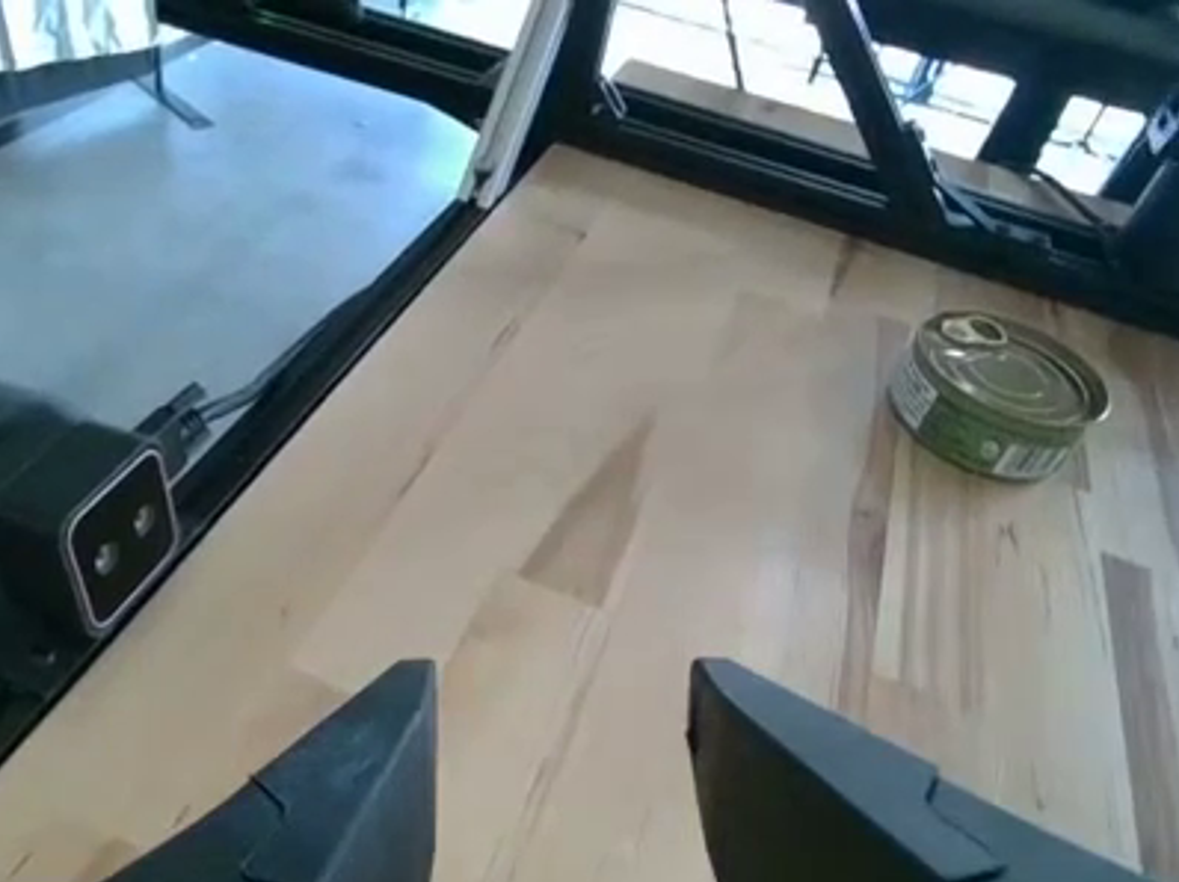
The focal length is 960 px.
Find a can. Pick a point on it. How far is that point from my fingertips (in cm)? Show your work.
Where the fingertips would meet: at (582, 701), depth ≈ 10.9 cm
Can: at (996, 398), depth ≈ 40.4 cm
Ahead = object depth - fingertip depth = 40.4 - 10.9 = 29.5 cm
Right of the fingertips ≈ 20.4 cm
Down from the fingertips ≈ -7.7 cm
Total distance = √(ahead² + right² + down²) = √(29.5² + 20.4² + (-7.7)²) = 36.7 cm
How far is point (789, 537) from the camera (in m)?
0.372
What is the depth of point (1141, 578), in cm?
38.6
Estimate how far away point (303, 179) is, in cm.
226.7
